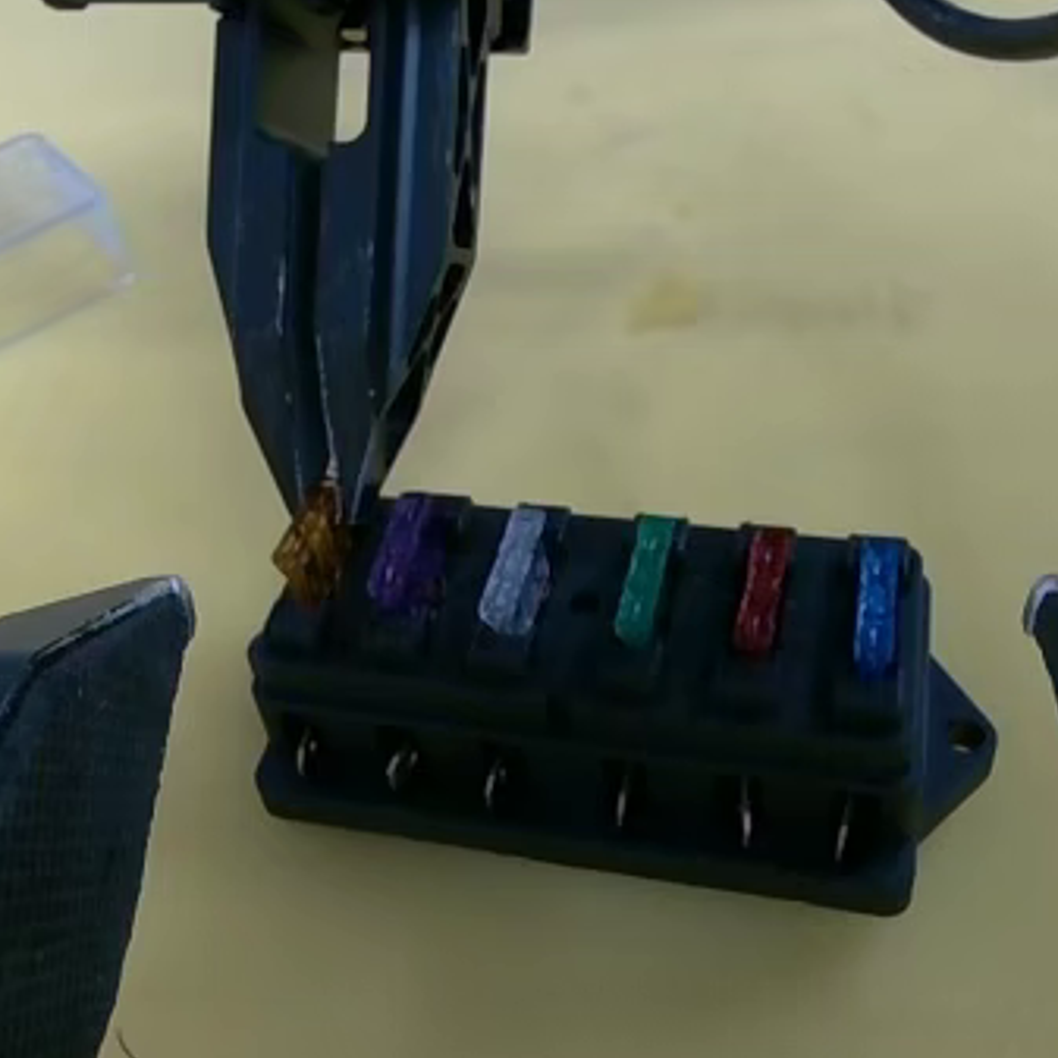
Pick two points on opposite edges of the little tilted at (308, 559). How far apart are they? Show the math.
Real span ≈ 1.3 cm
Endpoints: (289, 592), (339, 509)
Apparent span = √((339 - 289)² + (592 - 509)²) = 97 px
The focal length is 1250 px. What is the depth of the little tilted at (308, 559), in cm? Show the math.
Depth = focal length × real span / apparent span = 1250 × 1.3 / 97 = 16.8 cm
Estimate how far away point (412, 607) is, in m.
0.168
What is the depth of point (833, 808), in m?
0.158
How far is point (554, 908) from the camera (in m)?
0.169
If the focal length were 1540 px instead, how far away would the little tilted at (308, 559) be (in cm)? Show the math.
Depth = focal length × real span / apparent span = 1540 × 1.3 / 97 = 20.6 cm
